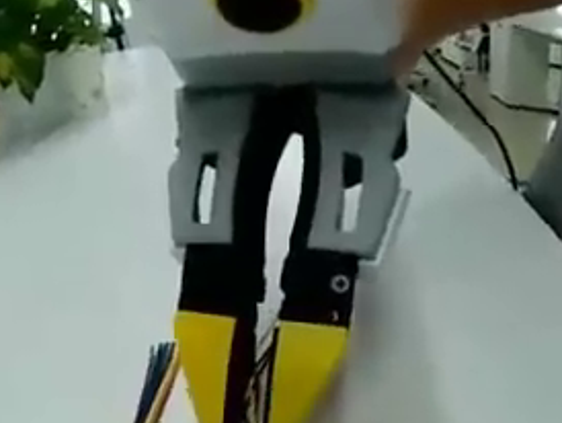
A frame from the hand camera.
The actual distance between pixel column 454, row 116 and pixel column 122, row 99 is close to 104.0 in.
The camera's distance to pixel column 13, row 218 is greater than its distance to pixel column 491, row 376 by 7.4 in.
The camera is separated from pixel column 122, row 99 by 28.3 in.
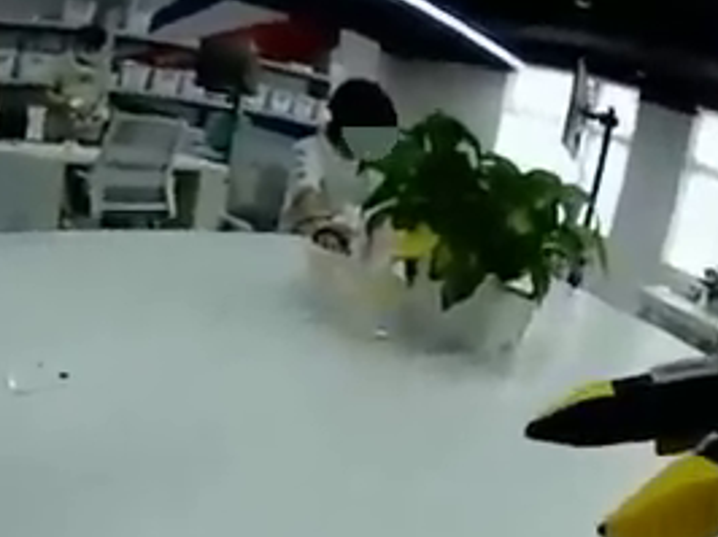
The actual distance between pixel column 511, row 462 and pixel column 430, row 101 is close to 243.0 in.
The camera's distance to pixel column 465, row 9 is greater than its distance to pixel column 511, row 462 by 185.8 in.
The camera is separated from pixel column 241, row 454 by 16.7 in.
